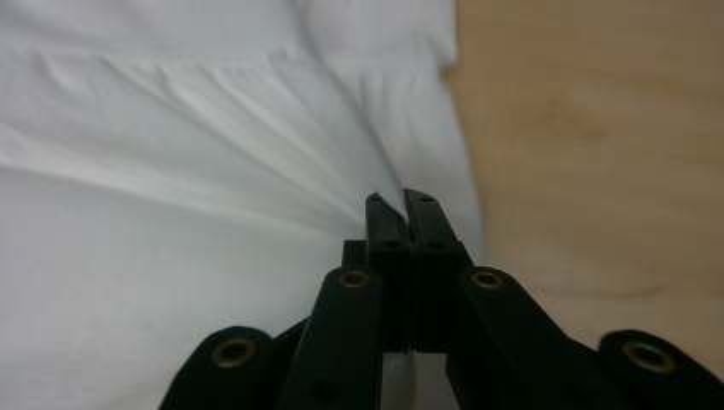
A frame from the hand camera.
Which object lies further away from the lens, the point at x=612, y=361 or the point at x=415, y=257? Return JSON. -> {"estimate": "point at x=415, y=257"}
Which object lies further away from the lens, the point at x=58, y=142 or the point at x=362, y=304? Return JSON. -> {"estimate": "point at x=58, y=142"}
Which object lies further away from the lens, the point at x=465, y=304 or the point at x=378, y=231? Return JSON. -> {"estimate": "point at x=378, y=231"}
i need the depth for the point at x=374, y=299
(Unit: inches) Return JSON. -> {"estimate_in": 2.6}
